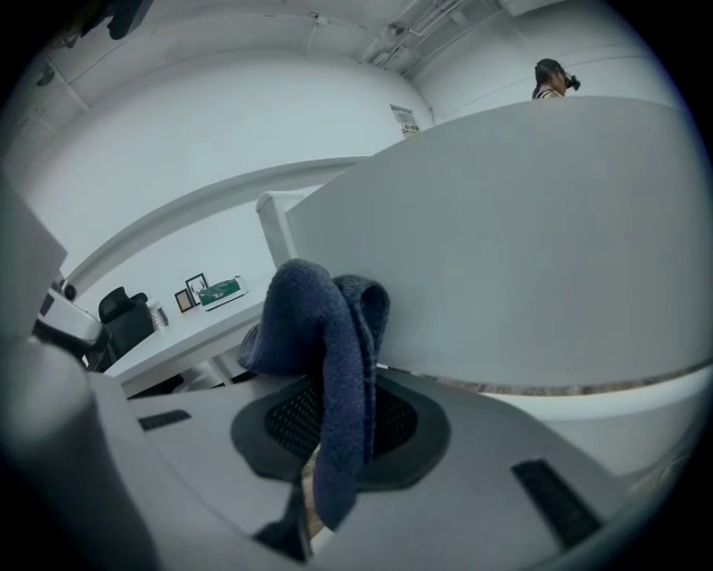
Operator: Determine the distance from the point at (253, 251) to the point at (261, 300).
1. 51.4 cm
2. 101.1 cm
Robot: 2
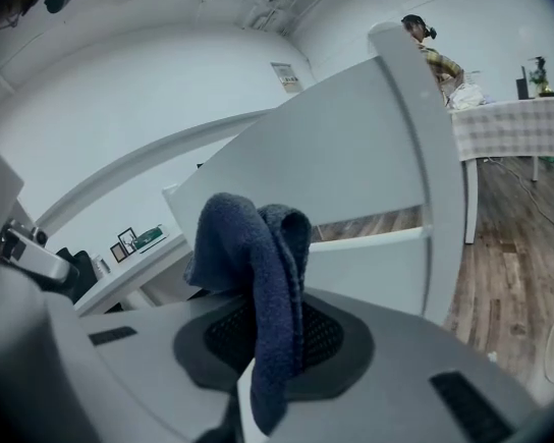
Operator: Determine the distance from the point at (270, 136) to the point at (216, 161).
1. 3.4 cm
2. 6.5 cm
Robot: 2
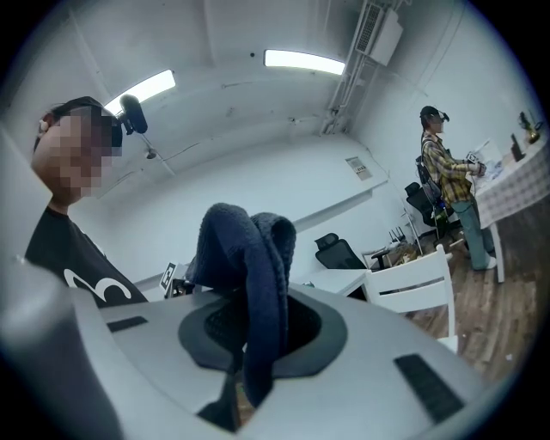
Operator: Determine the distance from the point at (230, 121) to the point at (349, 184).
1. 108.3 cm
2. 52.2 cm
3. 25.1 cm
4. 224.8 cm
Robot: 4
